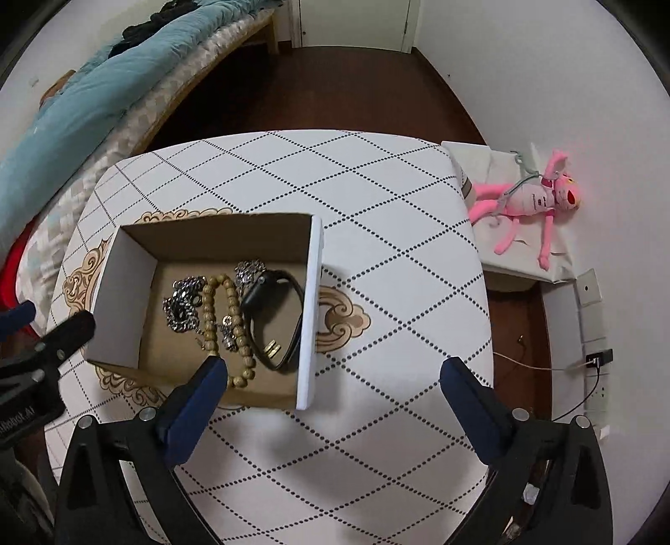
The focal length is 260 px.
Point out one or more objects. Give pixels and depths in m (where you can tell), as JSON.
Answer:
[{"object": "cardboard box", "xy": [307, 310], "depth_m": 0.138}, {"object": "counter", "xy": [377, 209], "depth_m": 0.247}, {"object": "black watch", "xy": [272, 318], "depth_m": 0.205}, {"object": "wooden bead bracelet", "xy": [218, 310]}]

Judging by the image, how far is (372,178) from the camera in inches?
10.28

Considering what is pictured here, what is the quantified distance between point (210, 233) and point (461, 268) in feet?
0.73

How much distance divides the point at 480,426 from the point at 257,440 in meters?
0.17

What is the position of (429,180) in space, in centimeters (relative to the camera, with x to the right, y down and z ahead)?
(11.0, -11.9, 26.3)

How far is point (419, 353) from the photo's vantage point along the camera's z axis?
0.651ft

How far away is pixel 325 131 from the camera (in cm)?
28.9

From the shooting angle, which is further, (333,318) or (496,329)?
(496,329)

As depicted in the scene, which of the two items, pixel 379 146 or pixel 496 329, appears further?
pixel 496 329

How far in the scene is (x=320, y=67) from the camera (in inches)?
45.97

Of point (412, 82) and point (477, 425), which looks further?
point (412, 82)

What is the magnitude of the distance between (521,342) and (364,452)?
0.70m

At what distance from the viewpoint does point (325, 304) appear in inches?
8.35

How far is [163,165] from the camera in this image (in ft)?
0.90

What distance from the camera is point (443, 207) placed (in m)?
0.25

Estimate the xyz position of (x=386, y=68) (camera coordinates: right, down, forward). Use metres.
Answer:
(0.341, -1.389, 1.196)

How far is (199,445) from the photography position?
6.55 inches

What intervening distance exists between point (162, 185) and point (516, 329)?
89.5cm
